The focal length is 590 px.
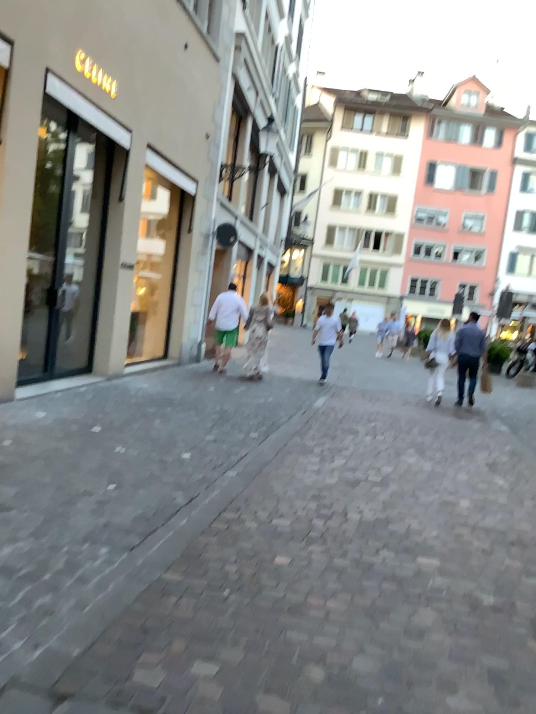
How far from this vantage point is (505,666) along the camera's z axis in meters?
2.43

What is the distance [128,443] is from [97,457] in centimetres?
40

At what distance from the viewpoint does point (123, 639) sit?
2359 mm

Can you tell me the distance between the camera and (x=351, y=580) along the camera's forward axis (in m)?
3.11

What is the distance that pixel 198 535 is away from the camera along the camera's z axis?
346 cm

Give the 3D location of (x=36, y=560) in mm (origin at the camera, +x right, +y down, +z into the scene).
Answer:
(-1140, 1046, 2938)

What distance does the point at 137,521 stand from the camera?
11.6 feet

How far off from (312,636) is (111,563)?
3.59 ft

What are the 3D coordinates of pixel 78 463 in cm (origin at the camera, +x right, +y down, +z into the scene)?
(-133, 80, 419)

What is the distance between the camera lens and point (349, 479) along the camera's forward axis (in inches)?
185

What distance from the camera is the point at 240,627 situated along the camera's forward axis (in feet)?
8.23

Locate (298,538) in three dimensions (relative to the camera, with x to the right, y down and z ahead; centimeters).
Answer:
(19, 115, 360)

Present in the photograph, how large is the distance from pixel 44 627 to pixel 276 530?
5.27 feet

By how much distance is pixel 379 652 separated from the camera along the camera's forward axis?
2451 mm

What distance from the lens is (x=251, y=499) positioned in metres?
4.10
